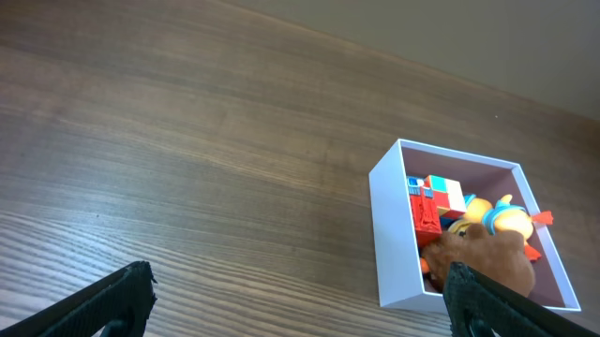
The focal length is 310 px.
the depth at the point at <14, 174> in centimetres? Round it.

35

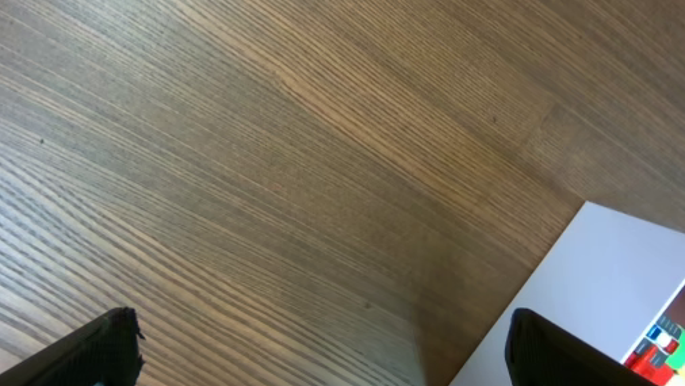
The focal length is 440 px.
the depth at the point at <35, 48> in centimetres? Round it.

24

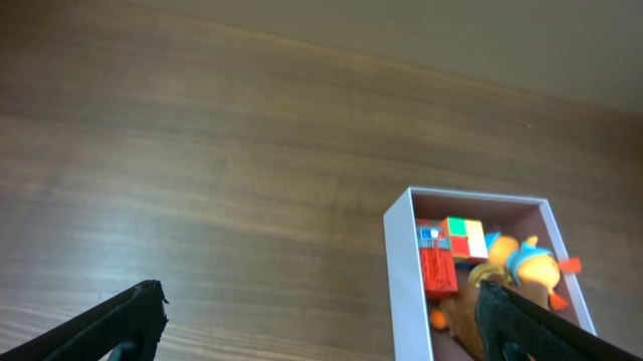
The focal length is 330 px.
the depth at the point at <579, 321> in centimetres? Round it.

35

